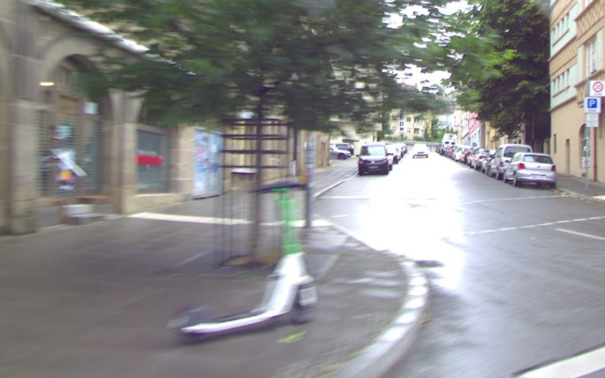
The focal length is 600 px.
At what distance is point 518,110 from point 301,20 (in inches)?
1520

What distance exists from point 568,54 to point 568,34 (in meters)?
1.21

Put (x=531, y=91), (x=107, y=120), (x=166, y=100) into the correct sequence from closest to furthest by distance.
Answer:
(x=166, y=100), (x=107, y=120), (x=531, y=91)

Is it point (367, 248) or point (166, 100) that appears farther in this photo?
point (367, 248)

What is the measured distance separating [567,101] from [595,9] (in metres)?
9.35

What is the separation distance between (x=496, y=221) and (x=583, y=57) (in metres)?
18.9

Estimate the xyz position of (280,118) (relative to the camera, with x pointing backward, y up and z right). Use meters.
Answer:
(-7.50, 0.87, -0.27)

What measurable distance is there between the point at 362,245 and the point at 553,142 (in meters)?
33.1

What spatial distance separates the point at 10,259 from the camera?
7.62 m

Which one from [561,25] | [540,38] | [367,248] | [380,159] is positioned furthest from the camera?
[540,38]

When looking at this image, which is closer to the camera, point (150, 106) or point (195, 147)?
point (150, 106)

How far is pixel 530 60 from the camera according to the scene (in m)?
40.8

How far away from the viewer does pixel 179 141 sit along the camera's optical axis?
52.9 feet

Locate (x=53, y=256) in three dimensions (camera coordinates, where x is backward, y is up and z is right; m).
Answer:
(-7.90, -0.84, -3.28)

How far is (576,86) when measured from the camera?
3327cm

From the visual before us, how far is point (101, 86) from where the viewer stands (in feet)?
20.6

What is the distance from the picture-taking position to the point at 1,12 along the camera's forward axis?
899cm

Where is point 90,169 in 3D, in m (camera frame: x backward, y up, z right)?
(-12.71, 0.41, -4.52)

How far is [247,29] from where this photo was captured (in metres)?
5.37

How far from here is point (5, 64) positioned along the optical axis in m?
9.12

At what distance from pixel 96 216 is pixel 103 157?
5.73 feet

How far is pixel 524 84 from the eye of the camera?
137 feet
